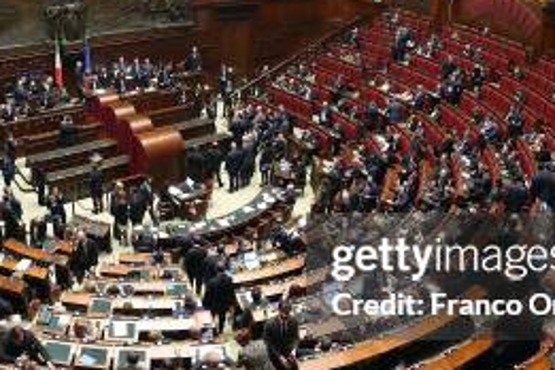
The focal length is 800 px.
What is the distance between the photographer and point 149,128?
1636 centimetres

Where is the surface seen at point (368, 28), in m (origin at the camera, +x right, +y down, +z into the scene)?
(2.53, -4.39, 22.63)

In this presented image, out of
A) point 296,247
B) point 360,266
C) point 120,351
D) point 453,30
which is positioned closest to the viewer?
point 120,351

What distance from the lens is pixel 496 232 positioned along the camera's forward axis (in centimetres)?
1007

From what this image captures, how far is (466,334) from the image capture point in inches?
331

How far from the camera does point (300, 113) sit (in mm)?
18587

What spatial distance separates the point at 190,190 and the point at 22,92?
228 inches

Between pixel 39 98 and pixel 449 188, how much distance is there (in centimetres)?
961

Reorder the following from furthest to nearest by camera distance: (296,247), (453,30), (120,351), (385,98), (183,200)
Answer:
(453,30), (385,98), (183,200), (296,247), (120,351)

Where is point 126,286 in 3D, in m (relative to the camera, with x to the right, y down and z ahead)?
(-1.87, 1.24, 9.83)

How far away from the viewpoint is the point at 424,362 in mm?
7714

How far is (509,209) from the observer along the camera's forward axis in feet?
35.9

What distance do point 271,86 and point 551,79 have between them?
6415 mm

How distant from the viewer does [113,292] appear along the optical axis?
967cm

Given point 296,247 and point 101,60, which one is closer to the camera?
point 296,247

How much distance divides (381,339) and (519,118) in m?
7.94

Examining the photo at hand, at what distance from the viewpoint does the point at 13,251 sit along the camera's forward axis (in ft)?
36.0

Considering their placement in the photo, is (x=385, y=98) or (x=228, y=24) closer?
(x=385, y=98)

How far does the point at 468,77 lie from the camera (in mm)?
17581

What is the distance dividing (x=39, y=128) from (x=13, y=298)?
7937mm

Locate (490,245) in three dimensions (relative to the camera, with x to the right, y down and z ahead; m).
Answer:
(2.42, 0.68, 9.64)

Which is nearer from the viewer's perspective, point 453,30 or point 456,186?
point 456,186

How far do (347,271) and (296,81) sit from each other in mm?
10894
